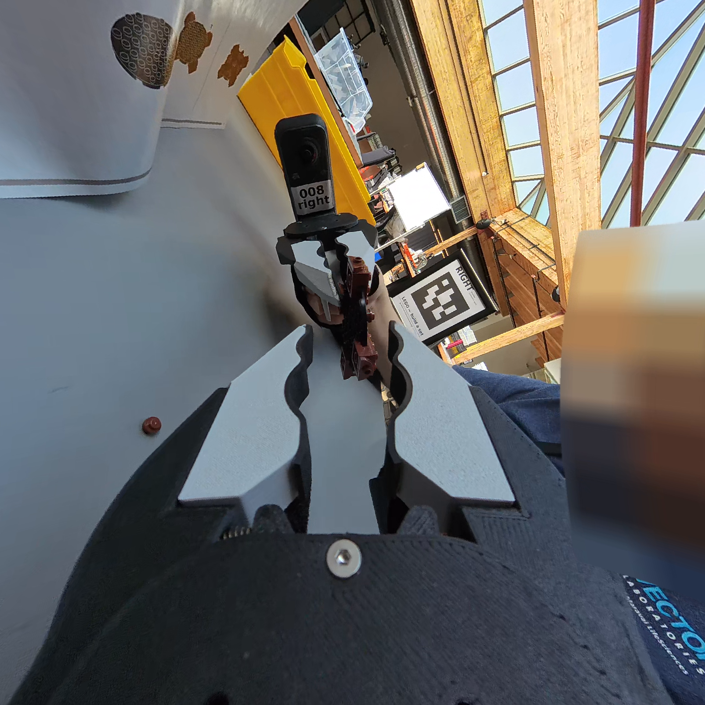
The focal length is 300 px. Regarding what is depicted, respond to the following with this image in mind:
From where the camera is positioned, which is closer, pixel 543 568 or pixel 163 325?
pixel 543 568

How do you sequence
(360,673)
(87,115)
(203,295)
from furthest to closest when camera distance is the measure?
(203,295) > (87,115) > (360,673)

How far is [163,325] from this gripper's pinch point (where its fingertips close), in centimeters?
11.2

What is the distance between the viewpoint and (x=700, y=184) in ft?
14.366

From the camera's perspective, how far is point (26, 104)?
0.414ft

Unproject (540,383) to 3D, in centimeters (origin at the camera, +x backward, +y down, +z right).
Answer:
(-46.9, 4.9, 29.8)

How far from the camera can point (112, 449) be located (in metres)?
0.126

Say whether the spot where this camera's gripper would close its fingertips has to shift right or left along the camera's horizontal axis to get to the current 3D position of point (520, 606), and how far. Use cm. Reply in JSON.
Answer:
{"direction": "right", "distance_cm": 2.6}

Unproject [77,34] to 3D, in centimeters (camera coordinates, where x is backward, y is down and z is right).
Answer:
(-12.5, -13.5, -11.7)

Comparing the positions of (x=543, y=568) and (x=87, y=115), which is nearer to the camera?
(x=543, y=568)

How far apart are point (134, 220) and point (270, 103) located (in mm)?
397

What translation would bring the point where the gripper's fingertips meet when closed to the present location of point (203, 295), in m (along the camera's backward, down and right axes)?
(-0.061, -0.027, -0.107)

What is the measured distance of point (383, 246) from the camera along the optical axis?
156.57 inches

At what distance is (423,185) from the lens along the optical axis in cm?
389.7

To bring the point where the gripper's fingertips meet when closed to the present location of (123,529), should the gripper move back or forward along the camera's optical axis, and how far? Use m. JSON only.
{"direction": "back", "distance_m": 0.095}

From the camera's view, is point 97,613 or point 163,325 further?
point 163,325

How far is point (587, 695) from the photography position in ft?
0.122

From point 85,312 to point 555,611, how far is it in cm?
19.0

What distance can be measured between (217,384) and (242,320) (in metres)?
0.070

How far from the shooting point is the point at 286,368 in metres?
0.102

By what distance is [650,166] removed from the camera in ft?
16.350

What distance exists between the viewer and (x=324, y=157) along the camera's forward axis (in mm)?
268

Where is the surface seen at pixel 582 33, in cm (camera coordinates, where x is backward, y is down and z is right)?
(-313.4, -337.6, 244.2)

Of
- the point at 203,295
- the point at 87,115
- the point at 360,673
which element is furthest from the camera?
the point at 203,295

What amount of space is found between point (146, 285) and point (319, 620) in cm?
19.1

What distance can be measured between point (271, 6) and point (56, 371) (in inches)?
14.14
